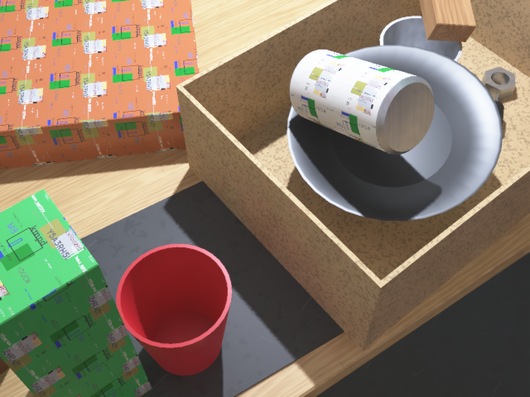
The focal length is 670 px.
> Tell me which of the can seen at (363,100) and the nut seen at (500,78) sits nearer to the lens.
The can
> Tell me the distance from the viewpoint to the plate seen at (416,173).
Approx. 61.0 centimeters
> please estimate depth for point (143,391)
Approx. 55.2 centimeters
> Camera-to-cup seen at (176,306) range?
Approx. 58.8 centimeters
